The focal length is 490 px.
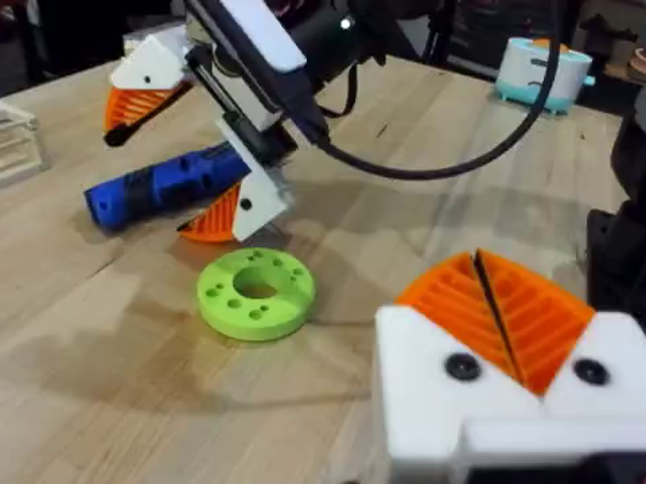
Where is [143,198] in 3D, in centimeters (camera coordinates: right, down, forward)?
(-15.7, -3.8, 44.3)

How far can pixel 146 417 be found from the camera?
0.304 m

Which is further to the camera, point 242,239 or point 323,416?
point 242,239

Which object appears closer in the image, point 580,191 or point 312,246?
point 312,246

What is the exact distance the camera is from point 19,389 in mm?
313

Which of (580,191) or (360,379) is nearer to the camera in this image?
(360,379)

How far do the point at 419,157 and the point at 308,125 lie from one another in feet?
1.240

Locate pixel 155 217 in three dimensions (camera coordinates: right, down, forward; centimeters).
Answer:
(-15.4, -2.3, 46.4)

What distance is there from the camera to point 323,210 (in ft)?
1.643

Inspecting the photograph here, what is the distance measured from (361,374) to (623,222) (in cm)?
27.8

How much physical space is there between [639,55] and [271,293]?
143.6cm

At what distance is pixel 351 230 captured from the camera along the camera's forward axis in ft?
1.569

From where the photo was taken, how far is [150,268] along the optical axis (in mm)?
409

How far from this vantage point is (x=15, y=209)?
0.453m

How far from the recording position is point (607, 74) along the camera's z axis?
131.4cm

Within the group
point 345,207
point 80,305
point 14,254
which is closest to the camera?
point 80,305

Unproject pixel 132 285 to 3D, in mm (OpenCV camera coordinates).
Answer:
(-147, 34, 391)

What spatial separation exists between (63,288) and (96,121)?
0.287 meters

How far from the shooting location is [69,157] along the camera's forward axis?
0.530m

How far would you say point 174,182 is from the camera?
18.00 inches

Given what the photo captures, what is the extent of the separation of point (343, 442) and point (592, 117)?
75.5 centimetres

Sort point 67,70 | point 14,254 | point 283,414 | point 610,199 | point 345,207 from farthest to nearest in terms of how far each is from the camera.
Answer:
point 67,70
point 610,199
point 345,207
point 14,254
point 283,414

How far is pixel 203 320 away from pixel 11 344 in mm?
122
